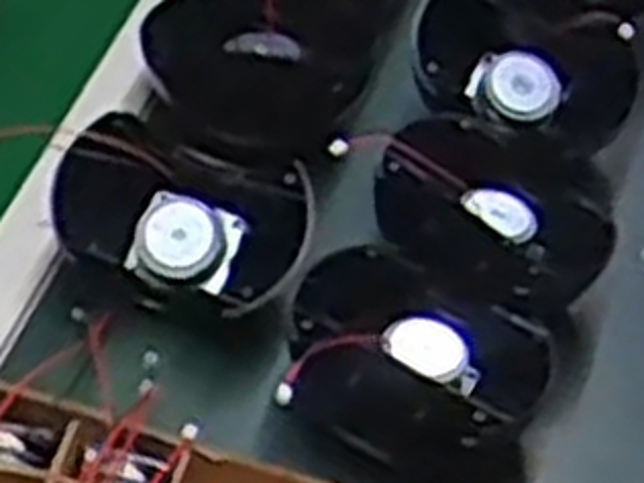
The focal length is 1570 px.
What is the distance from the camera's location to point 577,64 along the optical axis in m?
0.91

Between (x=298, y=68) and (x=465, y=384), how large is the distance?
202mm

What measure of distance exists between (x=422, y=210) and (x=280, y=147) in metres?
0.10

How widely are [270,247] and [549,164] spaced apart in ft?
0.57

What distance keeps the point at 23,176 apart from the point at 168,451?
0.787 feet

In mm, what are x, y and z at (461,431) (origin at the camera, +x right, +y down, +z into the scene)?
(67, 92, 755)

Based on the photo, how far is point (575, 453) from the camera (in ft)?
2.69

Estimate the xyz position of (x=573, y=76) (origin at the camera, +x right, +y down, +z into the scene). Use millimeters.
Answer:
(148, -97, 916)

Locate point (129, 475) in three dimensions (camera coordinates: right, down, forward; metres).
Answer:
(-0.088, 0.108, 0.724)

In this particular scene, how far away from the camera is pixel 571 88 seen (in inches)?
36.24

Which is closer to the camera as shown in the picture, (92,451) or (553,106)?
(92,451)

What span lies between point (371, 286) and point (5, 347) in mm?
200

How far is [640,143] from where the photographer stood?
907 mm

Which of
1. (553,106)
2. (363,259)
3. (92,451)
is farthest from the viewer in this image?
(553,106)

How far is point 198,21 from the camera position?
0.92 m

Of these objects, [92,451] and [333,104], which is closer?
[92,451]

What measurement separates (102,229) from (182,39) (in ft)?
0.41

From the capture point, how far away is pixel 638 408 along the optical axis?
82.9cm

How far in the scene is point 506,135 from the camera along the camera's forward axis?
87.7 cm

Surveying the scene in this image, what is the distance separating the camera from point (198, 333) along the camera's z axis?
82.7 centimetres

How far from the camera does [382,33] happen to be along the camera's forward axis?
0.91 meters

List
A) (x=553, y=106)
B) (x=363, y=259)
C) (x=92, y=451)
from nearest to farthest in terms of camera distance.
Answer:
(x=92, y=451)
(x=363, y=259)
(x=553, y=106)

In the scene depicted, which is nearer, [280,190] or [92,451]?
[92,451]
